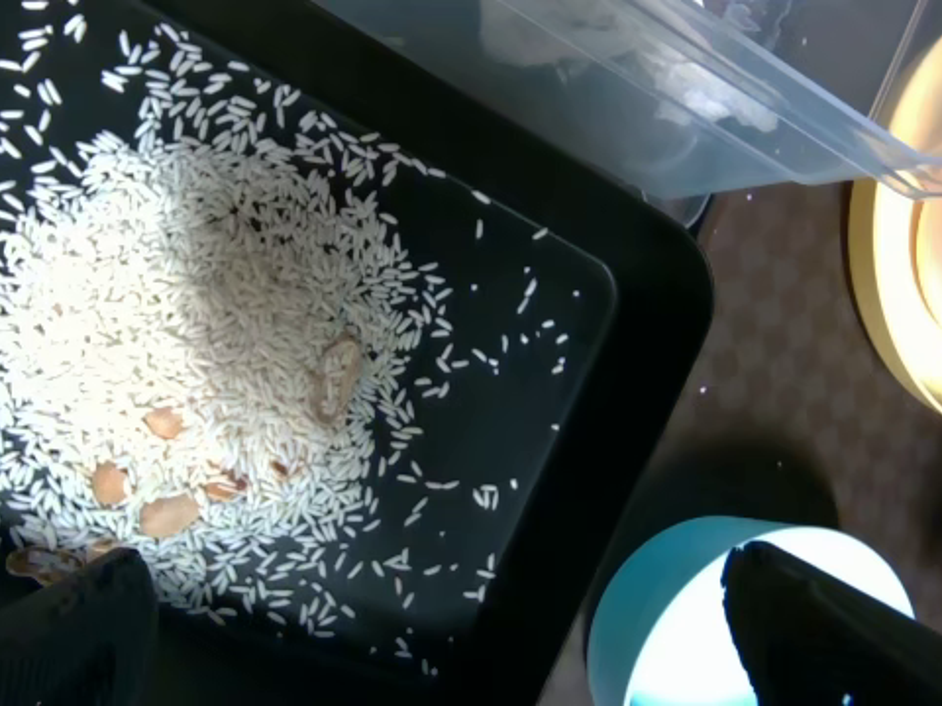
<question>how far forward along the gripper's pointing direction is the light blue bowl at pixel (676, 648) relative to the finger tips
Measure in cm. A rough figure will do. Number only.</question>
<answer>10</answer>
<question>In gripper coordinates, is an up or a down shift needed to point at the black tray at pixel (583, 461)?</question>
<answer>down</answer>
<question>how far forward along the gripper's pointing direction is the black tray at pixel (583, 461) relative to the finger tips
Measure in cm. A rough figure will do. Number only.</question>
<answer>11</answer>
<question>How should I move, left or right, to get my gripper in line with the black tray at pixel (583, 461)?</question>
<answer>right</answer>
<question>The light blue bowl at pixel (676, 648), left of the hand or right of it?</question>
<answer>right</answer>
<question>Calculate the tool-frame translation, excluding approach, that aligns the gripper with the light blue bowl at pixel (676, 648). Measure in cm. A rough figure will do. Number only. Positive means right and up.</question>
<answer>10, -14</answer>
